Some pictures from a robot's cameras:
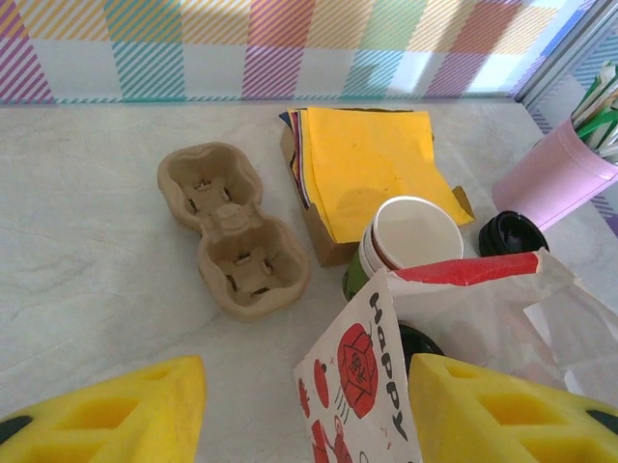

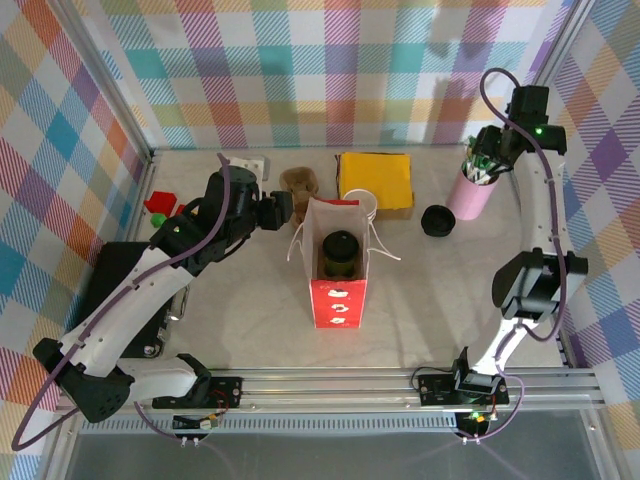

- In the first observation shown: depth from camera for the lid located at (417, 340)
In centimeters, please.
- 30.7 cm
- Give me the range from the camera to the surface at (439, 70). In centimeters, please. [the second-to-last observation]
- 67.8 cm
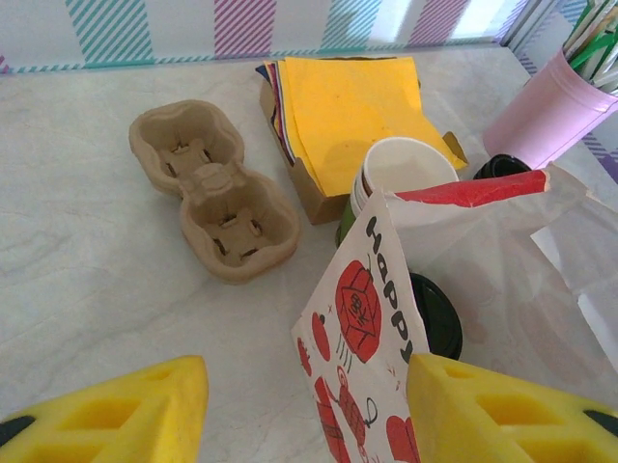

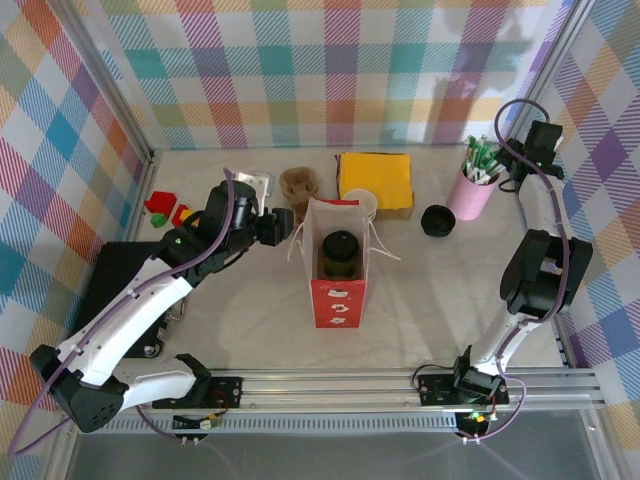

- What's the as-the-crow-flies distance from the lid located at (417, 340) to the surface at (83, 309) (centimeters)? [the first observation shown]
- 32.6 cm
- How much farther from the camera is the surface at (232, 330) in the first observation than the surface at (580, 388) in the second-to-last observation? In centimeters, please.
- 18.2 cm
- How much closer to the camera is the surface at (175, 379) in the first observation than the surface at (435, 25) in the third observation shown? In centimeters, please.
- 59.5 cm
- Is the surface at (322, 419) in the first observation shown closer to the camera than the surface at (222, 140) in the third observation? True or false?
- true
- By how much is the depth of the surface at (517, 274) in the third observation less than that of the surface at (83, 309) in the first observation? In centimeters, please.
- 13.4 cm
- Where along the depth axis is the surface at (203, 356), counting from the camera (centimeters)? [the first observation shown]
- 38.7 cm
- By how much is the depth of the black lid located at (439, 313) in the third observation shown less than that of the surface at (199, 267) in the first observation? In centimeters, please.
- 8.6 cm
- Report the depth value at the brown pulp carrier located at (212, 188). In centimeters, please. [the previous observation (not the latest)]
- 37.4 cm
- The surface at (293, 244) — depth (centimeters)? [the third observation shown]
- 36.7 cm
